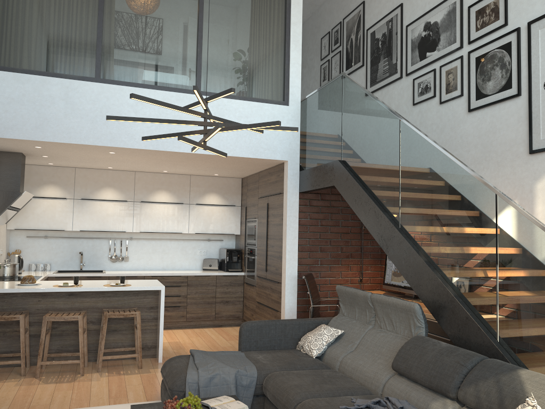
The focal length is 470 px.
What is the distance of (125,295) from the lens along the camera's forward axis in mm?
5426

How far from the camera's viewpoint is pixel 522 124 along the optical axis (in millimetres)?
4259

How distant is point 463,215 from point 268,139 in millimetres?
3068

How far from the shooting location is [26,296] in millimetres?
5081

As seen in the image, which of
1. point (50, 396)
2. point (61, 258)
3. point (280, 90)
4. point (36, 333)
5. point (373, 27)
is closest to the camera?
point (50, 396)

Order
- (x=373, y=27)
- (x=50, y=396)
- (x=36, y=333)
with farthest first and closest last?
(x=373, y=27) → (x=36, y=333) → (x=50, y=396)

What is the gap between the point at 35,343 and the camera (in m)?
5.09

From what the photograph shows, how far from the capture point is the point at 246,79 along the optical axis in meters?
5.88

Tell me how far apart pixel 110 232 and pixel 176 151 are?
267 centimetres

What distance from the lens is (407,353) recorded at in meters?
3.24

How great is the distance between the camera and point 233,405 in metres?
3.02

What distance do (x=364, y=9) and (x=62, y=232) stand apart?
5669 mm

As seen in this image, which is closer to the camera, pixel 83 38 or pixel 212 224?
pixel 83 38

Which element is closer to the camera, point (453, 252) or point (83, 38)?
point (453, 252)

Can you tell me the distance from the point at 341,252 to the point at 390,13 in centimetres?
326

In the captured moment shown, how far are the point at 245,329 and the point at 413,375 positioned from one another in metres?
1.71

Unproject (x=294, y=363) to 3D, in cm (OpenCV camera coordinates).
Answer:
(18, 131, 387)

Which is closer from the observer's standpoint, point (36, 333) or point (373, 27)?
point (36, 333)

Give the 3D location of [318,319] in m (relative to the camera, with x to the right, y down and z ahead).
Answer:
(0.44, 1.12, 4.58)

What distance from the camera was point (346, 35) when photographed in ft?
24.6

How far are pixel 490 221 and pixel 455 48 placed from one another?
9.12ft

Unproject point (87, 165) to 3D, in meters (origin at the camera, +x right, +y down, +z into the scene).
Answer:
(-2.69, -0.56, 6.85)

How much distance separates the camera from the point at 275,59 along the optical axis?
603 cm
